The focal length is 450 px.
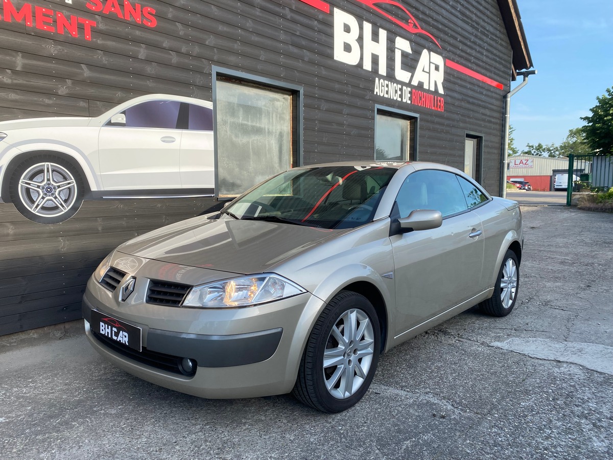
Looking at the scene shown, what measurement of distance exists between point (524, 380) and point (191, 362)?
2225mm

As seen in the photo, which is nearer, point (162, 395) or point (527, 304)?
point (162, 395)

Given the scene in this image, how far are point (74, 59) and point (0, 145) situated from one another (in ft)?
3.57

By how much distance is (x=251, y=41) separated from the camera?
5.98m

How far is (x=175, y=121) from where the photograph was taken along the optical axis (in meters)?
5.12

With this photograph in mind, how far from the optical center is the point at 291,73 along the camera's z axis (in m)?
6.62

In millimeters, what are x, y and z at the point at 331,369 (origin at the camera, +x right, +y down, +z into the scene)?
(147, 812, 2607)

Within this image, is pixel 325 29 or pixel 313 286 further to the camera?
pixel 325 29

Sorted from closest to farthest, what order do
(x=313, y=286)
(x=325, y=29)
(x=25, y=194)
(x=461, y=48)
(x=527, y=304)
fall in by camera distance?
(x=313, y=286), (x=25, y=194), (x=527, y=304), (x=325, y=29), (x=461, y=48)

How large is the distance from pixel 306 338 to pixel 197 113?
3785 mm

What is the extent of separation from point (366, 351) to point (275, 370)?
0.68 m

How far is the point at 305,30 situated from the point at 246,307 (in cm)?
569

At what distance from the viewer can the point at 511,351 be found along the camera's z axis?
11.6 feet

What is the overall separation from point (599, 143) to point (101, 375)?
1888cm

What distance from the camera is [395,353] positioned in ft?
11.5

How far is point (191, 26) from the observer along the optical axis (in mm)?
5281

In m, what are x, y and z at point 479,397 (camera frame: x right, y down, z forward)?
(1.09, 1.05, 2.81)

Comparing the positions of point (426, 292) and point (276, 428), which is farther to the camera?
point (426, 292)

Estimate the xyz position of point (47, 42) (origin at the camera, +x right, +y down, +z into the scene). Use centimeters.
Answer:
(-238, -173, 411)

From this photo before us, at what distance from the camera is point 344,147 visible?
7656 millimetres

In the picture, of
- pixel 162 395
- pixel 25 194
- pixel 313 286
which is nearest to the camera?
pixel 313 286

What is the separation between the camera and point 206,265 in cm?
247

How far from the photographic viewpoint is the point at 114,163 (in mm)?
4652
